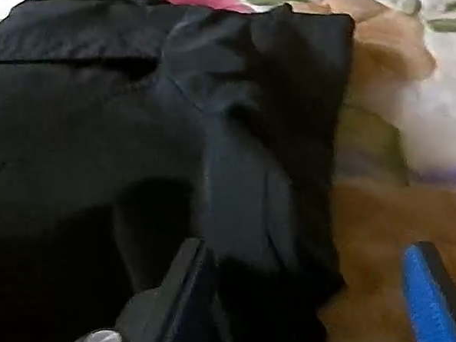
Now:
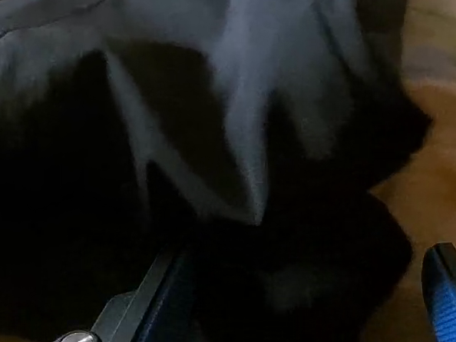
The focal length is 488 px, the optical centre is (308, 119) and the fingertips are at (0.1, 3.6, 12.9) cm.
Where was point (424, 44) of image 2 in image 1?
[351, 142]
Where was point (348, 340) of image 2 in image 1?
out of view
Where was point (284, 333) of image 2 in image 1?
out of view
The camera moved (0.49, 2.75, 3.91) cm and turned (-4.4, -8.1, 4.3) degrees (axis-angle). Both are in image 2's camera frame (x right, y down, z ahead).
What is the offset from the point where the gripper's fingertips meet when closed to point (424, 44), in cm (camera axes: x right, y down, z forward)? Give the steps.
Same point in image 1: (351, 142)
Lens distortion: small
Without the rotation = (351, 142) rotated by (4.4, 8.1, -4.3) degrees = (422, 99)
Parallax in y = 99 - 44 = 55 px
Pixels from centre = 99 - 119 = -20 px
Depth = (focal length · move down - pixels from centre · move ahead) / parallax = (488 · 2.75 - (-20) · 3.91) / 55 = (1342 - (-78.2)) / 55 = 1420.2 / 55 = 25.8 cm
Right of the camera ≈ 6.3 cm
Down from the camera ≈ -4.1 cm
From the fingertips = (right, down, depth) - fingertips = (6.3, -4.1, 25.8) - (0.1, 3.6, 12.9) = (6.2, -7.7, 12.9) cm
Would closing now pinch that exact spot? no
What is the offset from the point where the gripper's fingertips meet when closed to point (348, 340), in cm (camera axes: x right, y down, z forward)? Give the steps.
Same point in image 1: out of view, so can't triangulate
Estimated depth ≈ 13.3 cm
Right of the camera ≈ 1.2 cm
Down from the camera ≈ 6.5 cm
From the fingertips = (right, down, depth) - fingertips = (1.2, 6.5, 13.3) - (0.1, 3.6, 12.9) = (1.1, 2.9, 0.4) cm
Would closing now pinch that exact spot? no
